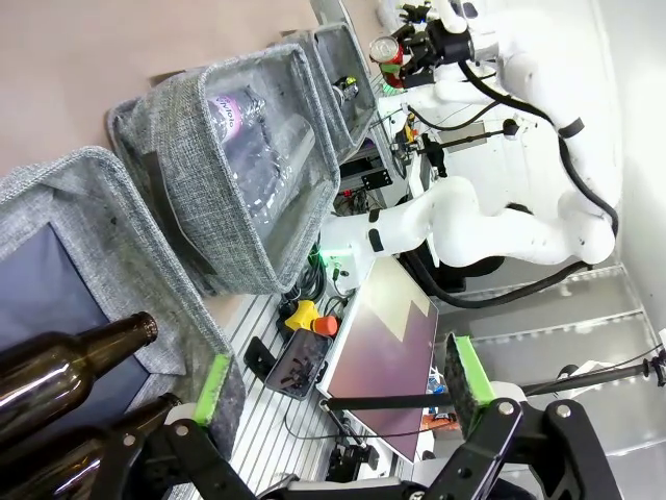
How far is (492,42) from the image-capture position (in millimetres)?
556

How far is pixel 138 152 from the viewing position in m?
0.286

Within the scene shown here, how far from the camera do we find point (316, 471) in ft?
2.473

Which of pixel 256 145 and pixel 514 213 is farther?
pixel 514 213

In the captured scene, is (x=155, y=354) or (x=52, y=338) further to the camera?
(x=155, y=354)

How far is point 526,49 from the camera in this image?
1.817 ft

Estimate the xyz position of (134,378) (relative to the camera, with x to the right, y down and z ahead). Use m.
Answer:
(-0.168, 0.104, 0.278)

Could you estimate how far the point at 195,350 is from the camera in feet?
1.019

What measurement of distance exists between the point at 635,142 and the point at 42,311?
381.8 cm

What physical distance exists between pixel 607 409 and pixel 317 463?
2.626 m

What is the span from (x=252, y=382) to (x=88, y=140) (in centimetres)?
49.3

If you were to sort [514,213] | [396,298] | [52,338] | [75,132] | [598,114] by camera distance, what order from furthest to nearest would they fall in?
1. [598,114]
2. [396,298]
3. [514,213]
4. [75,132]
5. [52,338]

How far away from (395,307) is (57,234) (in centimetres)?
100.9

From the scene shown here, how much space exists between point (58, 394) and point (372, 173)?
1.949 m

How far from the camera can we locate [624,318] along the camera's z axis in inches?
102.60

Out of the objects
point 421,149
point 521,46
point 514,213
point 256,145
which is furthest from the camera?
point 421,149

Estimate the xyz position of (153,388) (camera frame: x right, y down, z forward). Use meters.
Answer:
(-0.156, 0.115, 0.289)

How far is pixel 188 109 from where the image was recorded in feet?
0.848

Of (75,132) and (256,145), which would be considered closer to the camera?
(75,132)

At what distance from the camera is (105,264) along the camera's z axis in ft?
0.878

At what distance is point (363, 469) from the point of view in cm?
74.8

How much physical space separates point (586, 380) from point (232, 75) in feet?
2.129

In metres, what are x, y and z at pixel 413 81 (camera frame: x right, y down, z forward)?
(0.142, -0.307, 0.611)
